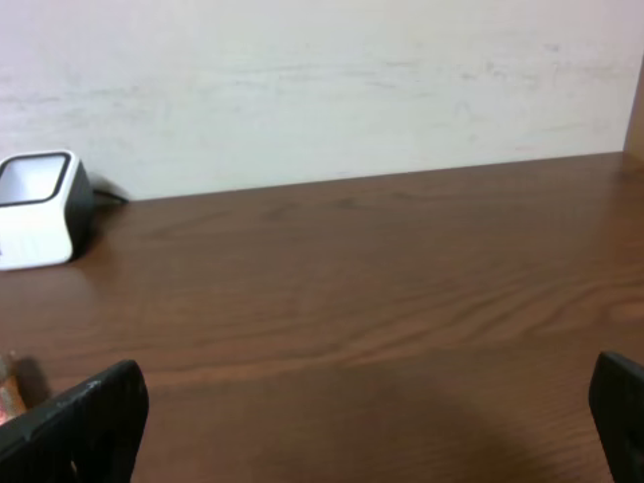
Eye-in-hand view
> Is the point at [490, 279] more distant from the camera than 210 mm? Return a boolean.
true
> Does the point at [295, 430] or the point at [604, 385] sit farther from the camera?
the point at [295, 430]
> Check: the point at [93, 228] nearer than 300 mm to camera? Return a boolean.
false
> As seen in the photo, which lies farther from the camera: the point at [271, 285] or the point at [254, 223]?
the point at [254, 223]
